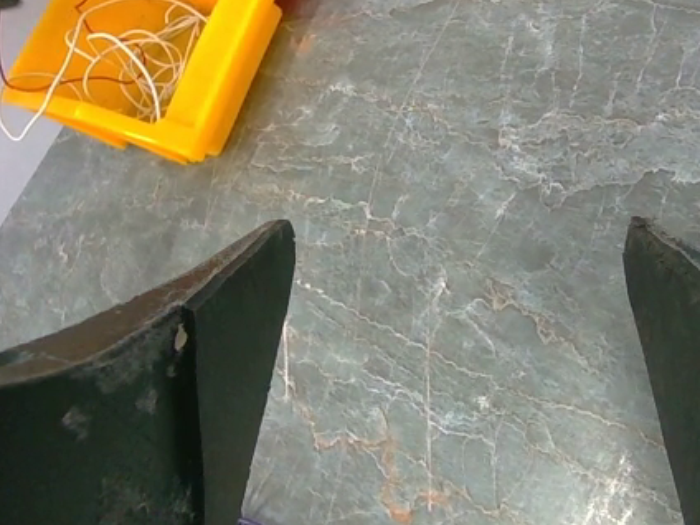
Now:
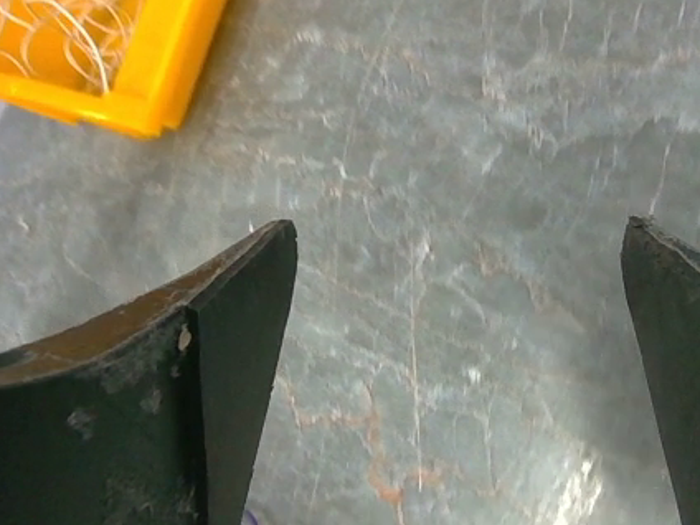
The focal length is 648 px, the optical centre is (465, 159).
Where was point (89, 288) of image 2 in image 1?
hidden
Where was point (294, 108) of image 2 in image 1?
[325, 152]
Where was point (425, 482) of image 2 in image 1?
[434, 503]
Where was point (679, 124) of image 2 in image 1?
[675, 176]
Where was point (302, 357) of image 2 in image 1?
[324, 384]
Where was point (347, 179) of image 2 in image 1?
[372, 219]
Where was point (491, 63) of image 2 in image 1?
[507, 117]
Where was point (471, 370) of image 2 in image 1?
[480, 398]
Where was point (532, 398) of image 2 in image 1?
[536, 425]
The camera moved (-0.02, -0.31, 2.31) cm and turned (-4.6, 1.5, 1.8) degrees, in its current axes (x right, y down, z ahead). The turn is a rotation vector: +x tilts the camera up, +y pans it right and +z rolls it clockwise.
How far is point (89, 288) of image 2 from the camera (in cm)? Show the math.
In image 1: hidden, so can't triangulate
Estimated depth: about 35.6 cm
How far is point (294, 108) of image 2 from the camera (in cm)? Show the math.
In image 1: (325, 152)
Lens distortion: small
Without the rotation = (325, 152) rotated by (4.6, -1.5, -1.8) degrees = (306, 104)
Parallax in x = 306 - 294 = 12 px
Pixels from centre = 306 - 465 = -159 px
Depth = (focal length * move right - pixels from centre * move ahead) / parallax = (648 * (-0.02) - (-159) * 2.31) / 12 = (-12.96 - (-367.29)) / 12 = 354.33 / 12 = 29.5 cm
